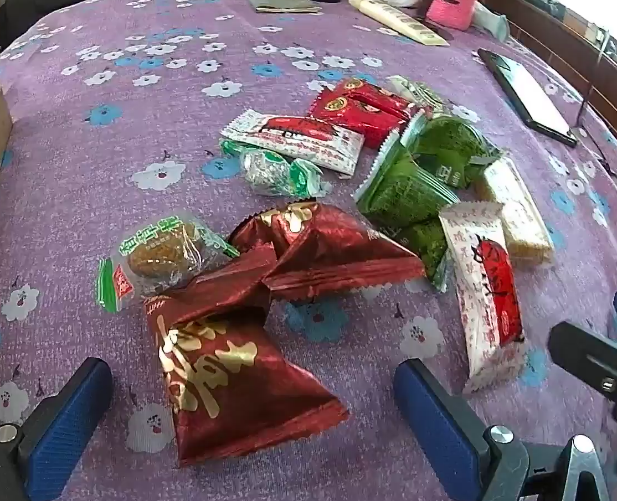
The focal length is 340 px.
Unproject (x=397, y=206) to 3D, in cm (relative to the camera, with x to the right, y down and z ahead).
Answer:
(3.6, -1.7, 13.2)

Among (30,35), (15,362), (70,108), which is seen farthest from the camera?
(30,35)

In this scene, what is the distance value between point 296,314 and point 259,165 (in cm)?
6.8

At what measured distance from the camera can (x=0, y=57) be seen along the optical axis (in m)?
0.261

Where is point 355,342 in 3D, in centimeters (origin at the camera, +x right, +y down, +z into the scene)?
(1.8, 3.4, 12.3)

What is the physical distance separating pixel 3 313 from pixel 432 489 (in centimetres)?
18.8

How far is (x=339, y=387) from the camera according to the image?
11.2 cm

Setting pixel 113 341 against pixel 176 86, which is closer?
pixel 113 341

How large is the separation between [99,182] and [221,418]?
0.139 m

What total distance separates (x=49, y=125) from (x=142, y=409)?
0.210 metres

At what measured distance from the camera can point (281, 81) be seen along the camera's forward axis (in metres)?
0.226

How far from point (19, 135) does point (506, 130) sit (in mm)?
382

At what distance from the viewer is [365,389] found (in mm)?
113

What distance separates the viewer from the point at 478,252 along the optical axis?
4.75 inches

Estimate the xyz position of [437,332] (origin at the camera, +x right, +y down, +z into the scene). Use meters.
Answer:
(0.054, 0.033, 0.129)

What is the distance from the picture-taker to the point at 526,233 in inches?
6.11

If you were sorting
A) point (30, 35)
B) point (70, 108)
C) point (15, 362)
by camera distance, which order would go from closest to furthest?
1. point (15, 362)
2. point (70, 108)
3. point (30, 35)

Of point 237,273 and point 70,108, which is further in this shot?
point 70,108

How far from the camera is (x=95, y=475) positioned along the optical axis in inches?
3.06

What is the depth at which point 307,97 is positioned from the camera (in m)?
0.218

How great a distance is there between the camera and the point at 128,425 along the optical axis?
91 mm

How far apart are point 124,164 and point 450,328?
0.180 meters

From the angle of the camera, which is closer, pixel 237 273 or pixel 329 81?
pixel 237 273
